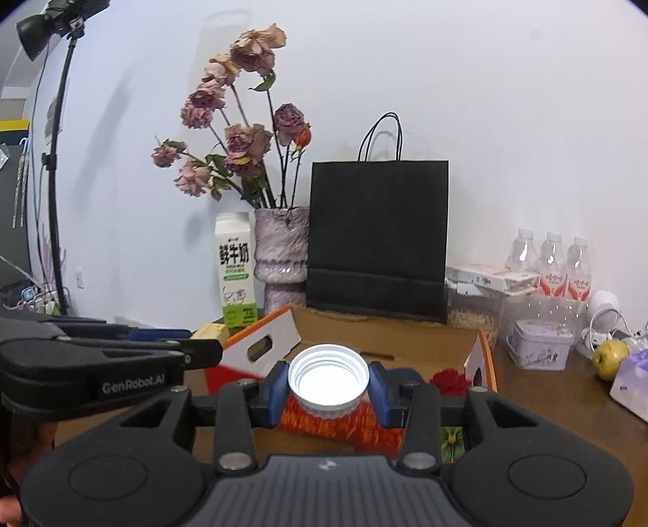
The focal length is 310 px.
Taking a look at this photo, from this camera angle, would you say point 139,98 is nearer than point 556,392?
No

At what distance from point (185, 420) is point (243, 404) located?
18 mm

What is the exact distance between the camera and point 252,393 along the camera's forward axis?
96 mm

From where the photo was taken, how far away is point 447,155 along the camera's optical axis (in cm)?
57.0

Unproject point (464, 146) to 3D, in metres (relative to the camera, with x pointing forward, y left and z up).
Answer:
(0.553, -0.277, 0.239)

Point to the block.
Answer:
[209,332]

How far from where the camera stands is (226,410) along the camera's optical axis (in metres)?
0.07

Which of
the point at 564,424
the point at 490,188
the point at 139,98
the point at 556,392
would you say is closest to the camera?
the point at 564,424

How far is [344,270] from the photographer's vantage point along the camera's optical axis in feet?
1.89

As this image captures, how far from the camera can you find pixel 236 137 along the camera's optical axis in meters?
0.49

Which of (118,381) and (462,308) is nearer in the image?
(118,381)

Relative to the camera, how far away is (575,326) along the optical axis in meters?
0.46

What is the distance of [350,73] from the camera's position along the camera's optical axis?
61.4cm

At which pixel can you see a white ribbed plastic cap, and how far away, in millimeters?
[328,377], 136 millimeters

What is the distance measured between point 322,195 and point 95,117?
1259 mm

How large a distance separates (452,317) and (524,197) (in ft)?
0.93

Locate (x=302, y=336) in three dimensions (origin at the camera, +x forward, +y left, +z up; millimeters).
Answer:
(553, 38, -131)

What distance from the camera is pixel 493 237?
0.56 m

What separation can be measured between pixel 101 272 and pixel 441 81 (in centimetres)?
142.8
